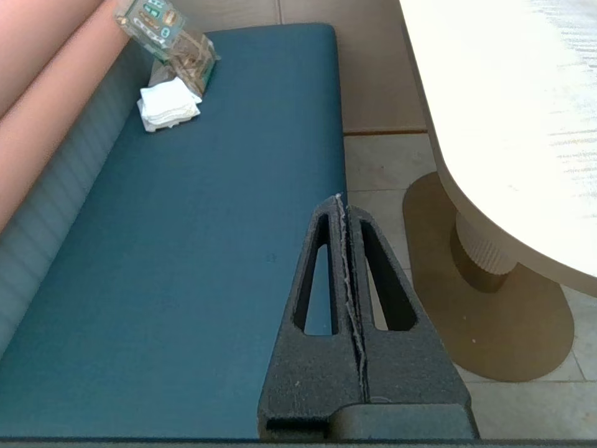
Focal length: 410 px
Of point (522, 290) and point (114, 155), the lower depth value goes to point (114, 155).
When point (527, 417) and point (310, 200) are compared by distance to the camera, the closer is point (310, 200).
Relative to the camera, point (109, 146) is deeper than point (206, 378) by 15.8 inches.
